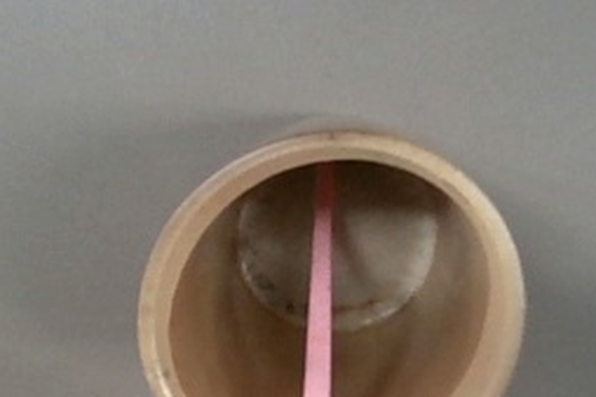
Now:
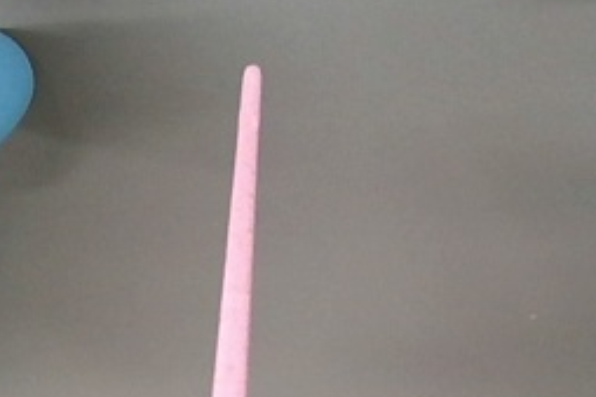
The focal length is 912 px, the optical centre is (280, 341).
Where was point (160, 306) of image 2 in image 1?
out of view
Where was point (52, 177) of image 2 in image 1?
out of view
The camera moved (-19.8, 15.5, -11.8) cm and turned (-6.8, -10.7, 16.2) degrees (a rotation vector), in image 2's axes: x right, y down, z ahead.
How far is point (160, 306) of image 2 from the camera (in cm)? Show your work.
Same point in image 1: out of view, so can't triangulate
Depth ≈ 57.0 cm
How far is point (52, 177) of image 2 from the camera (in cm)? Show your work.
Same point in image 1: out of view, so can't triangulate
Depth ≈ 54.6 cm
